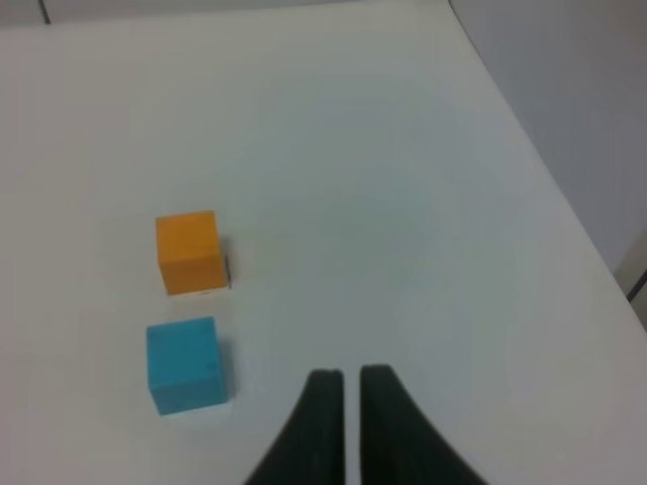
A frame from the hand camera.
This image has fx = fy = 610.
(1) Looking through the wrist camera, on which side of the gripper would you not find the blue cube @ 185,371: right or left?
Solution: right
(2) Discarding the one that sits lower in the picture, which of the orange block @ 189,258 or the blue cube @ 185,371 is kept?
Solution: the orange block
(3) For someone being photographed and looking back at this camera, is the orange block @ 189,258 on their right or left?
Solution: right
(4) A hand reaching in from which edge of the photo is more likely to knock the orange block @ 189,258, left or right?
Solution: left
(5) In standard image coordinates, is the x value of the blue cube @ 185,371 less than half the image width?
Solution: yes
